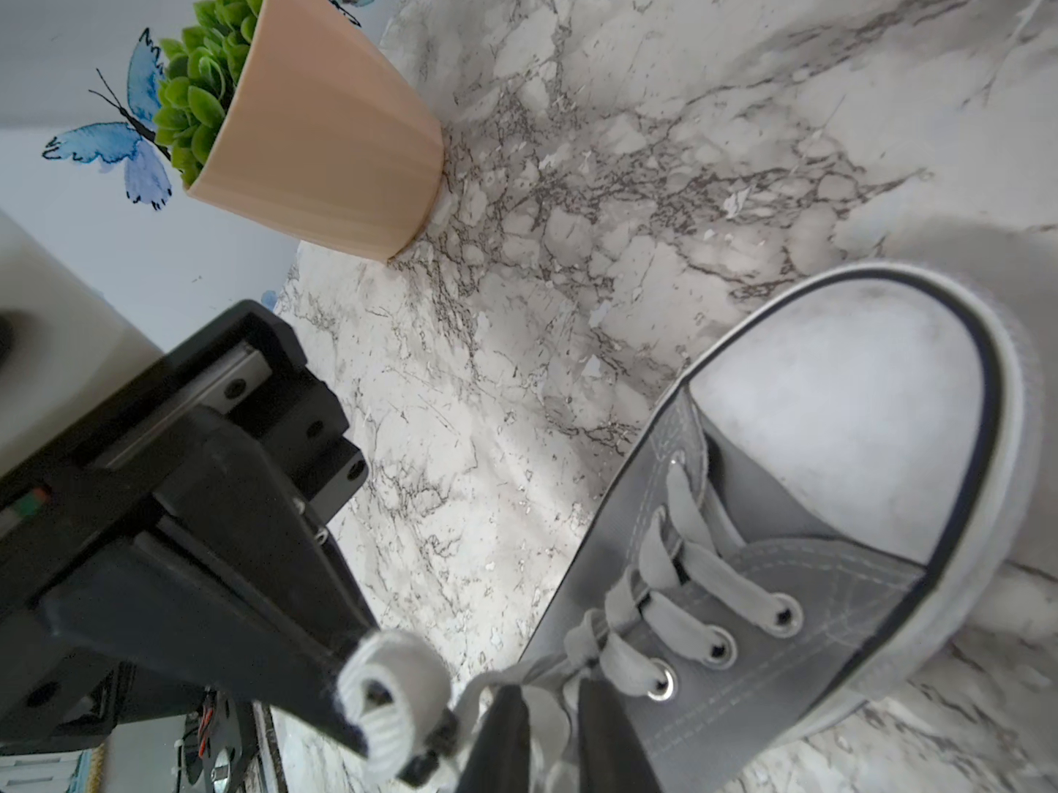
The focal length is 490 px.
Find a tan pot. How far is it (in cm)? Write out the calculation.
Position in the image: (325, 162)
Endpoints: (237, 89), (440, 172)
Apparent span = sqrt((440 - 237)^2 + (172 - 89)^2) = 219 px
Real span: about 12.3 cm
Depth = focal length * real span / apparent span = 490 * 12.3 / 219 = 27.5 cm
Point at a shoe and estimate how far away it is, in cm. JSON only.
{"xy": [812, 510], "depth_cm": 10.9}
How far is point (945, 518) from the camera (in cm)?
10.0
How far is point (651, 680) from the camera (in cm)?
12.0
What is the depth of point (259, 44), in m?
0.238
